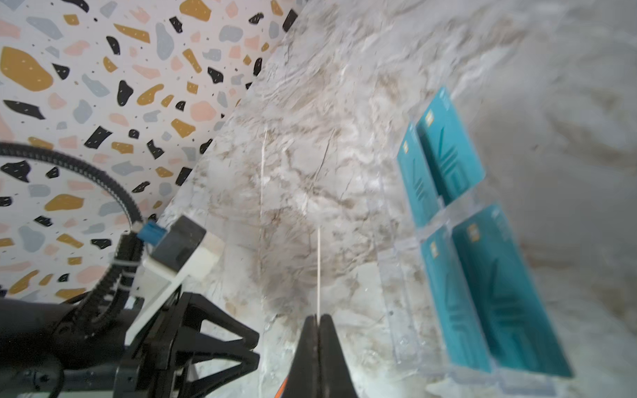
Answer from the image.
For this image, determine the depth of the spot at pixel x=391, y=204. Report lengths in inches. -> Roughly 11.6in.
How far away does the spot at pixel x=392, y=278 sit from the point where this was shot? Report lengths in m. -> Roughly 0.265m.
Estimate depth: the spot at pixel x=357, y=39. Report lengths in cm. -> Roughly 43.7cm.
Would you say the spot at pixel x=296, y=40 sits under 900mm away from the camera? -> Yes.
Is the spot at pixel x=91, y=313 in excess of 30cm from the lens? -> No.
